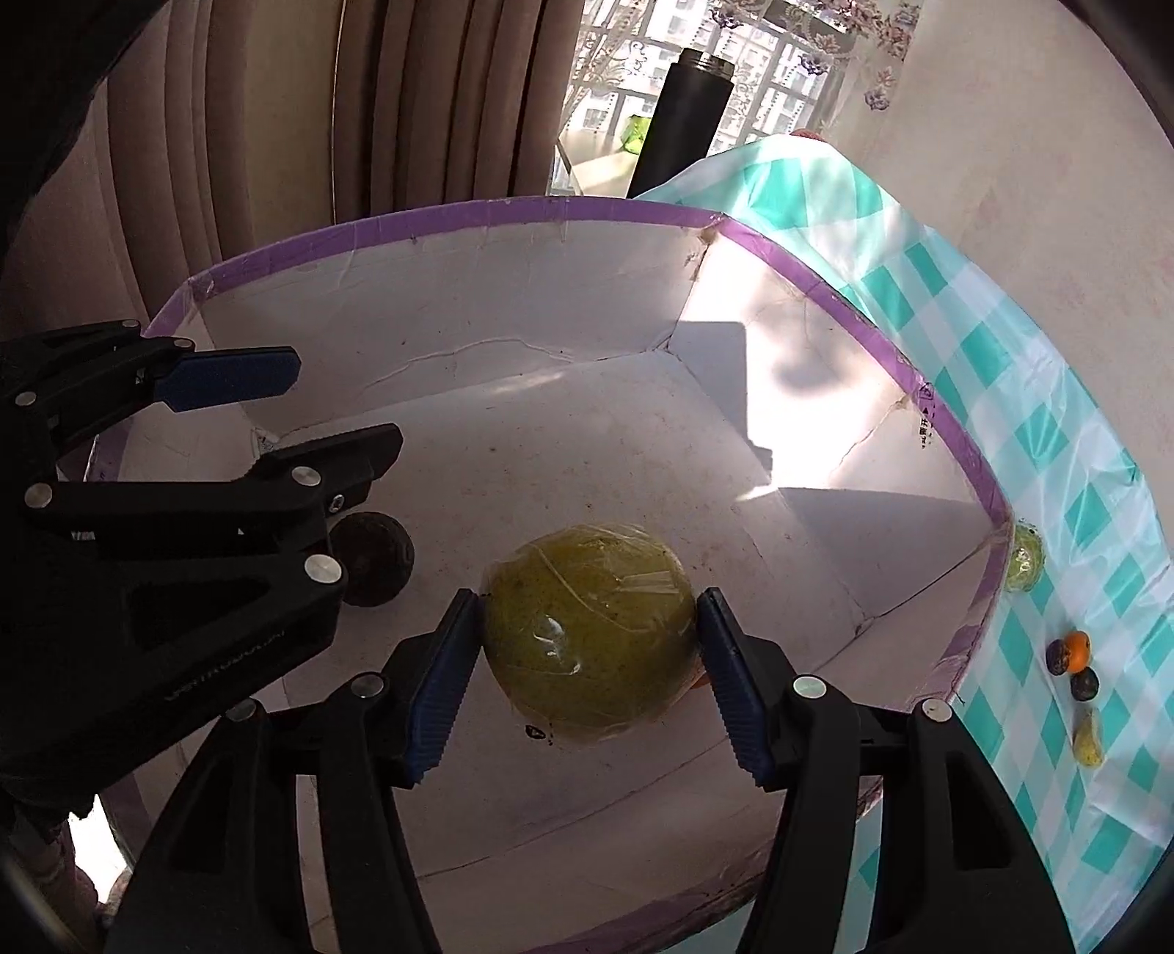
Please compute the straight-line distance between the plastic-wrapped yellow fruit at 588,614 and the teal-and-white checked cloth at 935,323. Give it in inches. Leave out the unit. 18.3
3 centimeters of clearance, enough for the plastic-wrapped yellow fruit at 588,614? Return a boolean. false
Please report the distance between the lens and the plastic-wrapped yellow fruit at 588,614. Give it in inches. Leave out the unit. 3.9
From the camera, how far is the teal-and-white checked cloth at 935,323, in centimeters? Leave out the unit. 33.6
